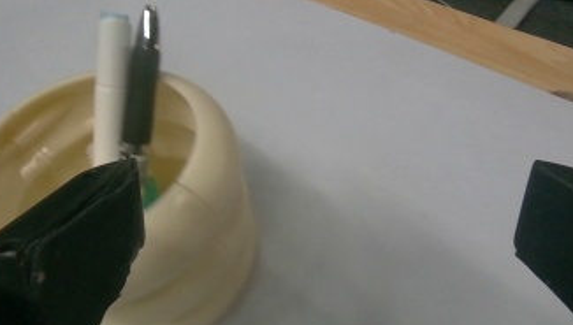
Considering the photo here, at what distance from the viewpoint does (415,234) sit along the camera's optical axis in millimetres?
218

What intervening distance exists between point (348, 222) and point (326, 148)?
2.19 inches

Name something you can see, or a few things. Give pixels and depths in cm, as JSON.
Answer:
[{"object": "pale cap", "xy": [109, 88], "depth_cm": 14.9}]

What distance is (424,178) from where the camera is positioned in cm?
23.9

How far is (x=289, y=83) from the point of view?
0.967 feet

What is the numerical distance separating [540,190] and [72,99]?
0.565ft

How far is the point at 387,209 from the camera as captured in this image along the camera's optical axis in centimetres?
22.7

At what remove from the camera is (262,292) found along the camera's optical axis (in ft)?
0.66

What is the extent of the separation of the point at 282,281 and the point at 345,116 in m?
0.13

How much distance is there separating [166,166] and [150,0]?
9.70 inches

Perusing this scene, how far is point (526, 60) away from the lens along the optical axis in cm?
33.1

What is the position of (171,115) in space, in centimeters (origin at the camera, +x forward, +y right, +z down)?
(17.3, -5.2, -2.2)

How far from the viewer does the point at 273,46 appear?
32.3 centimetres

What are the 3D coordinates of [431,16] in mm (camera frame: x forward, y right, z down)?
(374, 144, -145)

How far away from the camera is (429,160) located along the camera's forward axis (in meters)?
0.25

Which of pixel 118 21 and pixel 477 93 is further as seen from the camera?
pixel 477 93

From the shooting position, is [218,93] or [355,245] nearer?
[355,245]

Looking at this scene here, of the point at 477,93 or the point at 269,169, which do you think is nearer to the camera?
the point at 269,169
